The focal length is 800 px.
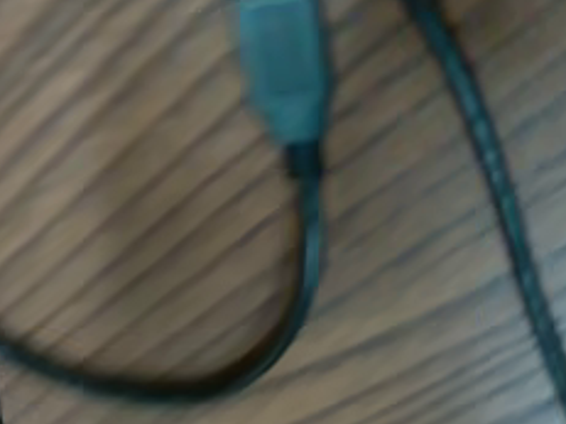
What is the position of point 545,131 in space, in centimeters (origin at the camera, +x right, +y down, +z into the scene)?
(5.0, -1.5, 14.7)

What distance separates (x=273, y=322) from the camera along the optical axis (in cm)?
17.7

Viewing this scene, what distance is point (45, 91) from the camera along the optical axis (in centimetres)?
17.0

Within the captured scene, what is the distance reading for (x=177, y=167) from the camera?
0.555ft

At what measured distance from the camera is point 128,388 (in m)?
0.194

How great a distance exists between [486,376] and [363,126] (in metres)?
0.061

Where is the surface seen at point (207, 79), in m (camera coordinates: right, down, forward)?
(-0.015, -0.026, 0.160)

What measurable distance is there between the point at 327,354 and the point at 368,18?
74mm

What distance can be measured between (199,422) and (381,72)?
0.307ft

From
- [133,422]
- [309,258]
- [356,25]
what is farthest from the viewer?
[133,422]

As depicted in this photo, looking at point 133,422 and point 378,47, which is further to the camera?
point 133,422

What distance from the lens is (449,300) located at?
165mm

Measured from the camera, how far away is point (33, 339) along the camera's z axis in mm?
195

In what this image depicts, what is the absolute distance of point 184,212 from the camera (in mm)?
173

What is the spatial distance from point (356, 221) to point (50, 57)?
7.0 cm

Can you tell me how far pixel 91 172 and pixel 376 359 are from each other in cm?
7.2

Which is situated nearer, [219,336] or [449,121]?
[449,121]

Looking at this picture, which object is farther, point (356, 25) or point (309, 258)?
point (309, 258)

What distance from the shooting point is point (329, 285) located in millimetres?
171

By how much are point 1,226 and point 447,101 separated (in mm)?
102

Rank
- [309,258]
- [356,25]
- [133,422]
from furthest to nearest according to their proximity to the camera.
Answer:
[133,422] > [309,258] > [356,25]

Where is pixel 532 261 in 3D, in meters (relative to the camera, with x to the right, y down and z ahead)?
(0.051, 0.010, 0.157)

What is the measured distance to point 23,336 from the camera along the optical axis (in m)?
0.196
